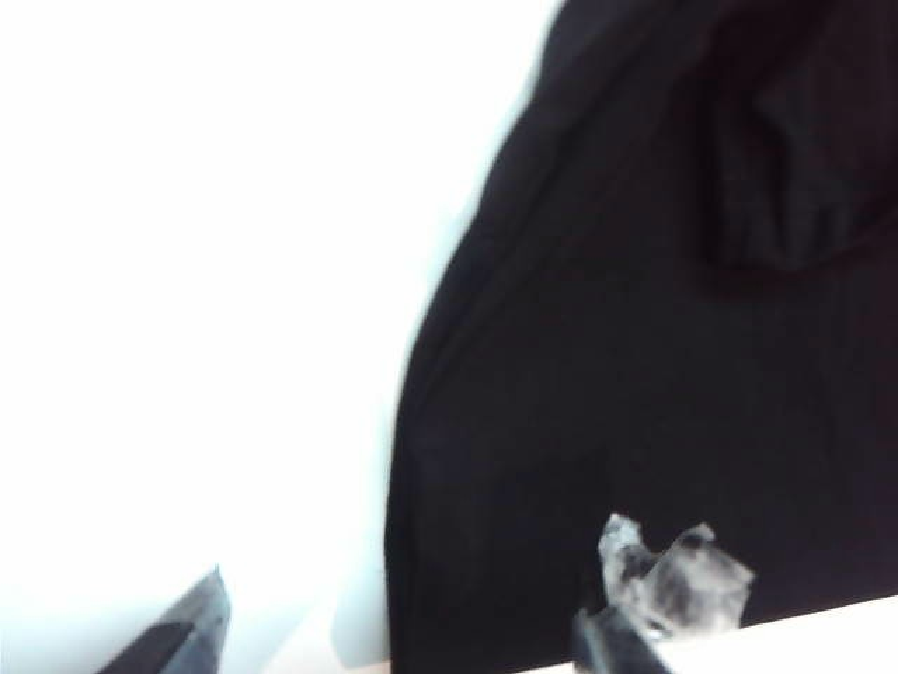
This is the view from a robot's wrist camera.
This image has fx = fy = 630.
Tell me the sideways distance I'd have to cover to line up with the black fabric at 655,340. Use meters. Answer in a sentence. To be in line with the black fabric at 655,340, the fingertips should slide 0.058 m right.
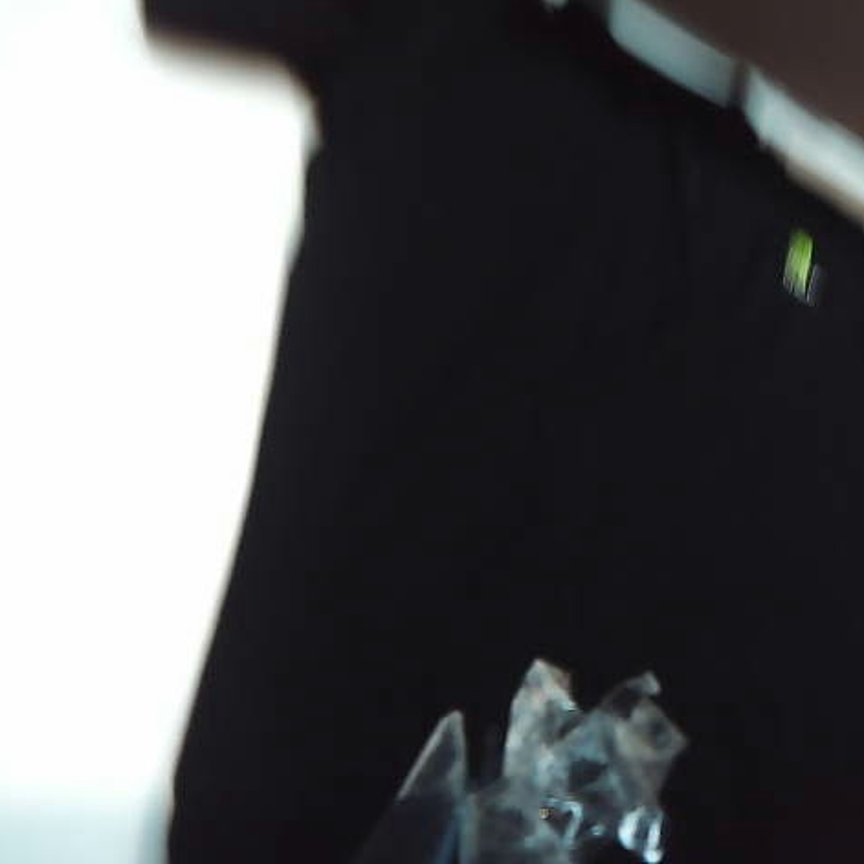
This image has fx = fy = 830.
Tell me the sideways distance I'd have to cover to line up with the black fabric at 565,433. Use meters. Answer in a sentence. To be in line with the black fabric at 565,433, the fingertips should slide 0.012 m right.
